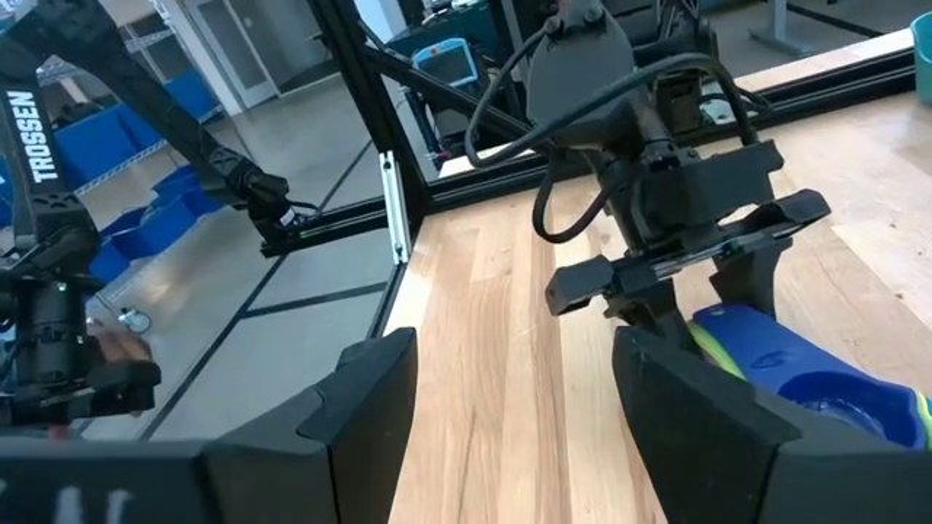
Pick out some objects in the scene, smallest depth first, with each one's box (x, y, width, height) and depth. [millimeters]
1. blue handheld device: [412, 38, 67, 49]; 2408 mm
2. blue storage bin: [55, 108, 82, 81]; 2539 mm
3. blue storage bin: [105, 196, 92, 65]; 2806 mm
4. blue storage bin: [153, 164, 70, 53]; 3261 mm

